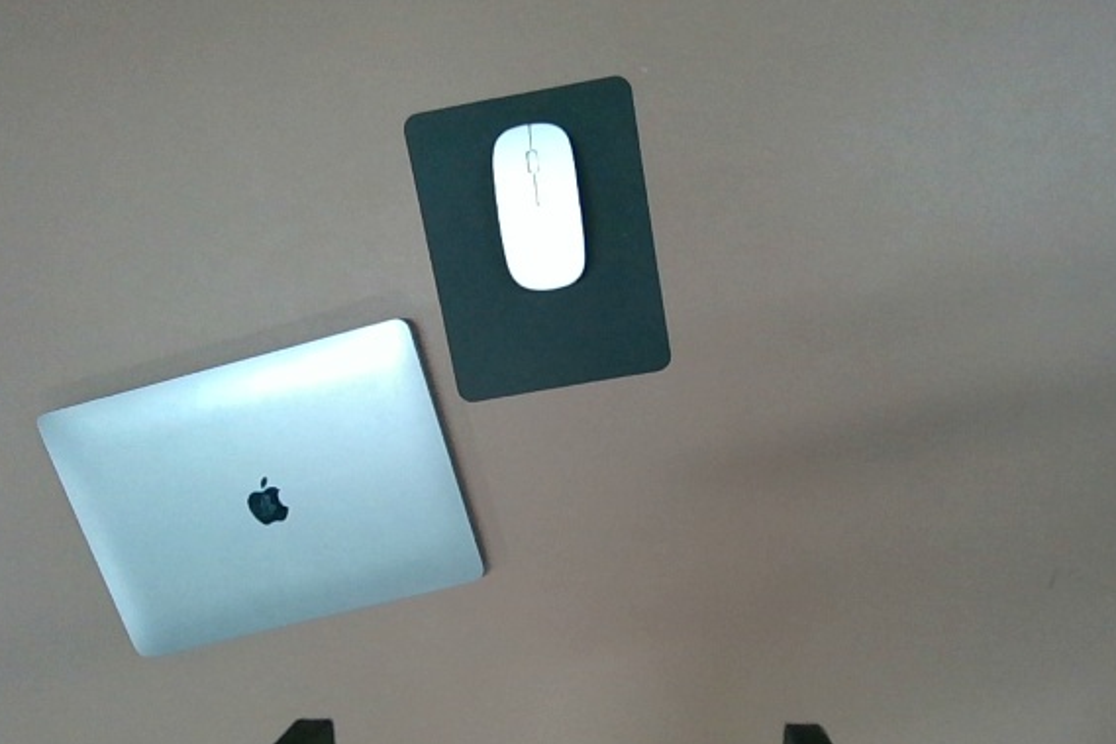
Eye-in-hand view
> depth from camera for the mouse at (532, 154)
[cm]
52.9 cm
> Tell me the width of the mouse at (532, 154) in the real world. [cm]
5.7 cm
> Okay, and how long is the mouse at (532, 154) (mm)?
113 mm
